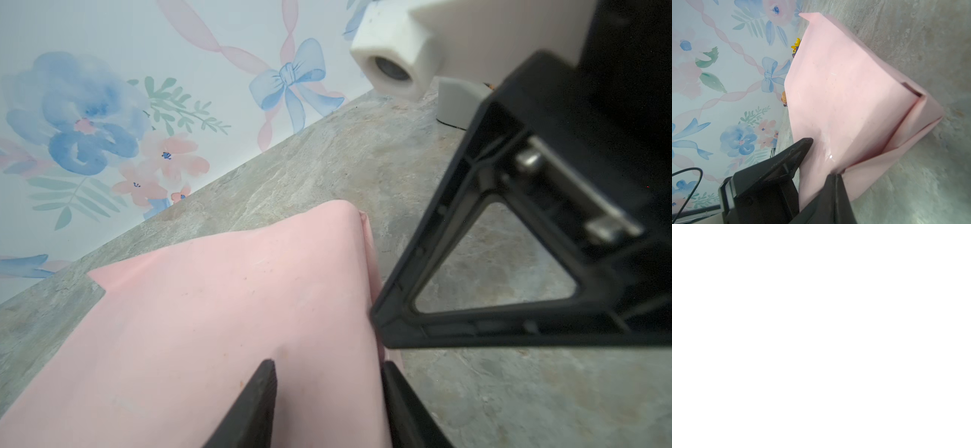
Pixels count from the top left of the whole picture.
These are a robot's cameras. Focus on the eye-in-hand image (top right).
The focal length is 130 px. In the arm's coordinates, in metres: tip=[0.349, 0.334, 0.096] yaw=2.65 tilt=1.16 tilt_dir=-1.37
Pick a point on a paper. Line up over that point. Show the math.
Paper: at (849, 87)
Going straight down, the gripper lands at: (848, 179)
Gap right in the image ≈ 0.020 m
Gap up in the image ≈ 0.063 m
Image right, in the arm's axes = (cos(yaw), sin(yaw)) = (cos(2.65), sin(2.65)) = (-0.882, 0.472)
Image up, in the arm's axes = (-sin(yaw), cos(yaw)) = (-0.472, -0.882)
Move = gap right · image right + gap up · image up = 0.020 · (-0.882, 0.472) + 0.063 · (-0.472, -0.882) = (-0.047, -0.046) m
Goal = tip + move = (0.349, 0.334) + (-0.047, -0.046) = (0.302, 0.288) m
Length of the move = √((-0.047)² + (-0.046)²) = 0.066 m
Lined up before the move (within 0.02 m)? 0.066 ≥ 0.02, so no
